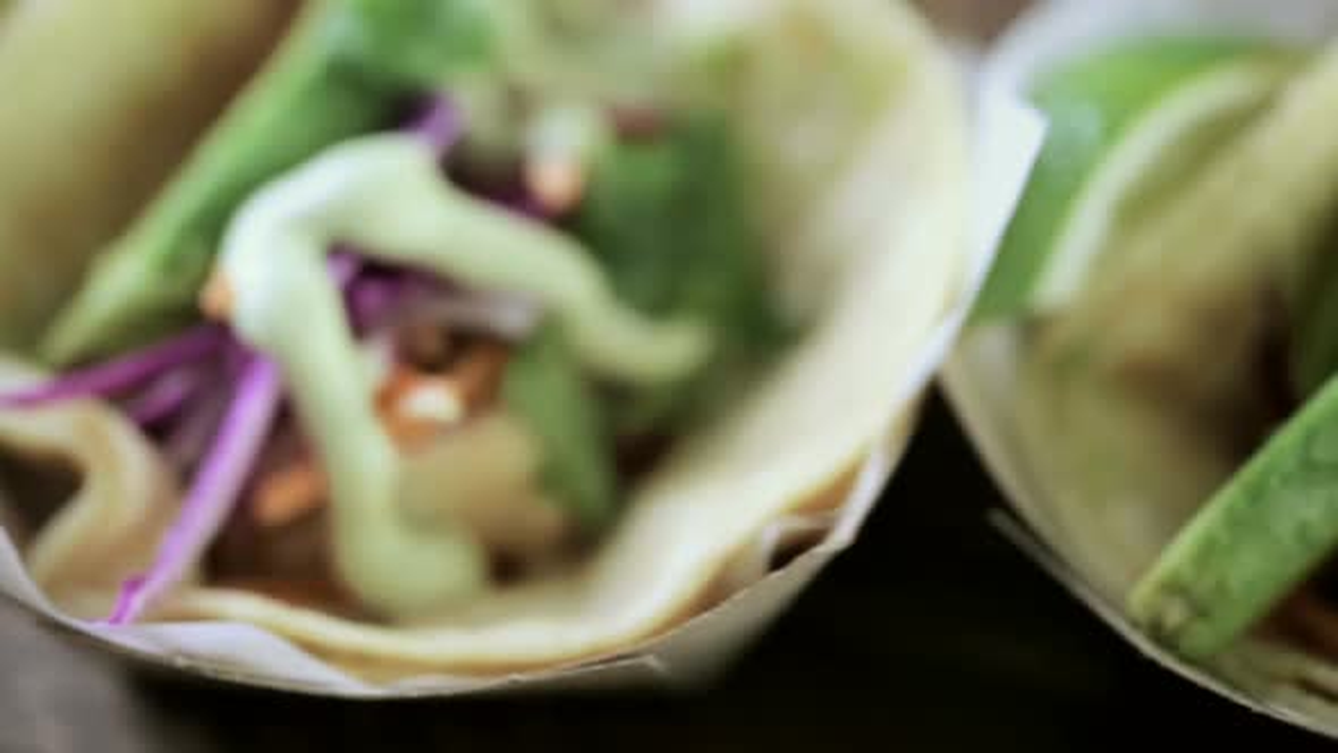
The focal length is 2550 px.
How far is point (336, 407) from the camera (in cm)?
27.4
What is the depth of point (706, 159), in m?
0.31
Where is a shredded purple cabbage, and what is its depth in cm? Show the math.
Position in the image: (209, 488)
Endpoints: (130, 622), (277, 368)
Apparent size = √((277 − 130)² + (622 − 368)²) = 293 px
True size ≈ 3.3 cm
Depth = focal length × true size / apparent size = 2550 × 3.3 / 293 = 28.7 cm
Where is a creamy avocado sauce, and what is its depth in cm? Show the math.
Position in the image: (329, 352)
Endpoints: (375, 139), (452, 597)
Apparent size = √((452 − 375)² + (597 − 139)²) = 464 px
True size ≈ 5.1 cm
Depth = focal length × true size / apparent size = 2550 × 5.1 / 464 = 28.0 cm
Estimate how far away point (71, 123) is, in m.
0.30
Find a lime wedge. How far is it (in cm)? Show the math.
Position in the image: (1121, 153)
Endpoints: (976, 318), (1230, 39)
Apparent size = √((1230 − 976)² + (318 − 39)²) = 377 px
True size ≈ 4.2 cm
Depth = focal length × true size / apparent size = 2550 × 4.2 / 377 = 28.4 cm
